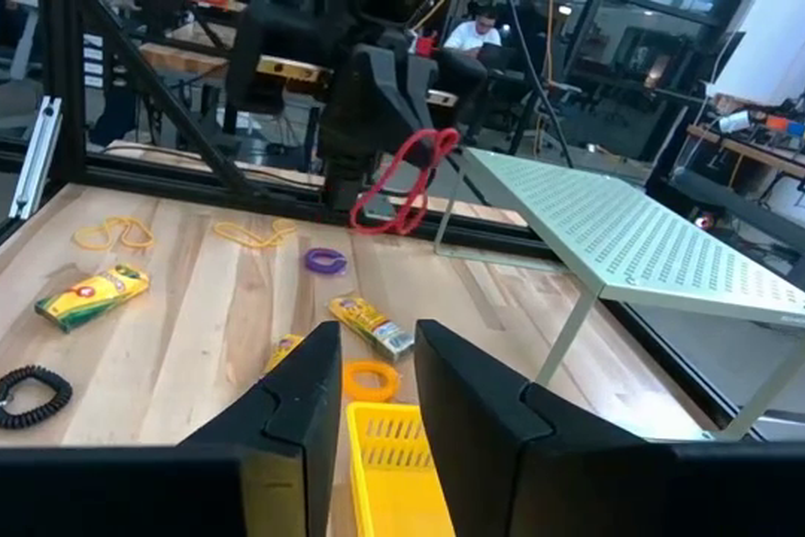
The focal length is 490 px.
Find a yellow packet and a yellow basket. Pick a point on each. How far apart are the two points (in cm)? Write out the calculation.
Yellow packet: pixel (70, 308), depth ≈ 39.7 cm
Yellow basket: pixel (395, 485), depth ≈ 34.0 cm
Offset in the image plane ≈ 28.8 cm
Depth offset = 39.7 - 34.0 = 5.7 cm
Total distance = √(offset in the image plane² + depth offset²) = √(28.8² + 5.7²) = 29.4 cm
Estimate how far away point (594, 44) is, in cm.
364.4
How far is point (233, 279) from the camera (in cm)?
51.9
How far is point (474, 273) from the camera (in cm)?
65.6
